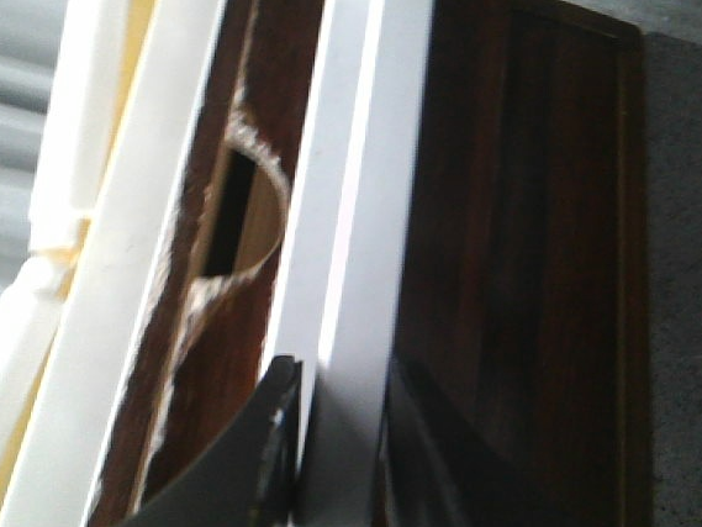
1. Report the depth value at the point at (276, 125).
Close to 16.7 cm.
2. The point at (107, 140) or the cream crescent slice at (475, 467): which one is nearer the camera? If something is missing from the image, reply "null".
null
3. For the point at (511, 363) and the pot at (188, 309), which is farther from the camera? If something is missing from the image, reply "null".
null
